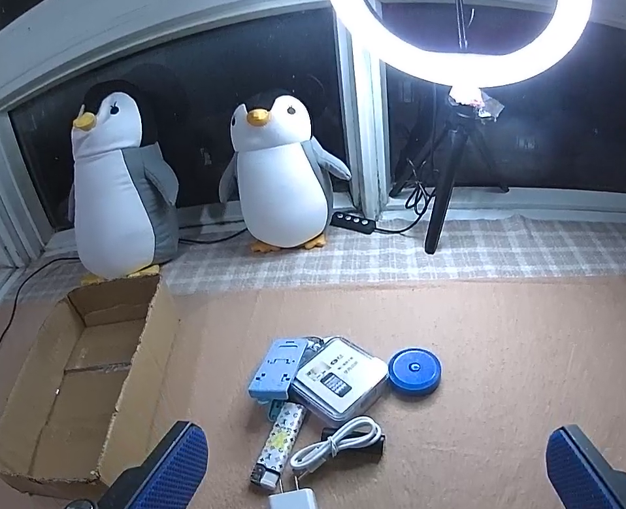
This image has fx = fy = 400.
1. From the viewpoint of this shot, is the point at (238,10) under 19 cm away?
Nope.
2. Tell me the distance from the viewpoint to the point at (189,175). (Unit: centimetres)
About 65.8 cm.
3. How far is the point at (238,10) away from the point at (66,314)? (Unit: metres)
Somewhere around 0.446 m.
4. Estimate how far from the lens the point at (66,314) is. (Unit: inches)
Looks like 18.2 in.
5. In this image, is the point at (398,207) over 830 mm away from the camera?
Nope.
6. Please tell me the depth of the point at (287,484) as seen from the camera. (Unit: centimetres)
The depth is 28.6 cm.
